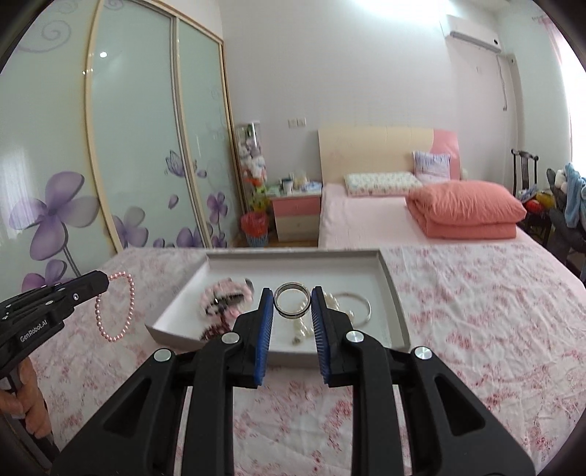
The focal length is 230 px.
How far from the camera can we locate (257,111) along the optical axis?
6.745 feet

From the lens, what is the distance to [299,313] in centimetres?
12.3

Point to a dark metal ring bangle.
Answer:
[292,301]

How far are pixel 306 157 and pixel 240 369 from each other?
7.536 ft

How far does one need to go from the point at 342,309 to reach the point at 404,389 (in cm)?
24.3

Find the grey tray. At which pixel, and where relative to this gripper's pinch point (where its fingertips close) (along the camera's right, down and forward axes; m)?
[399, 314], offset (0.126, 0.055, 0.109)

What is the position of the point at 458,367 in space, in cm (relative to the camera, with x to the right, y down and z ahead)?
(18.7, 14.6, 17.1)

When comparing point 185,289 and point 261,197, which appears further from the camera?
point 261,197

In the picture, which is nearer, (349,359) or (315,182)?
(349,359)

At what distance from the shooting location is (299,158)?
2.209 metres

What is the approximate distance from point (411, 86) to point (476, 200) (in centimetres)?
155.5

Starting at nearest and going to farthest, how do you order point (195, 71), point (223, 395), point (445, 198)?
point (223, 395) < point (445, 198) < point (195, 71)

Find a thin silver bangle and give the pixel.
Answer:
[361,305]

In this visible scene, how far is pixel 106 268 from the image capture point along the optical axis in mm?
486

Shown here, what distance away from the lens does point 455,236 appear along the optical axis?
0.982 meters

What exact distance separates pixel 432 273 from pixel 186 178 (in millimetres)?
1630

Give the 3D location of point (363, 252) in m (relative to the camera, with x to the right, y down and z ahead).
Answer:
(0.122, 0.025, 0.377)

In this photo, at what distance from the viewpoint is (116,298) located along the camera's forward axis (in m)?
0.357

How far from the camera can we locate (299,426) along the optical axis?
6.12 inches

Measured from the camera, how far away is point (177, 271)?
1.463 ft
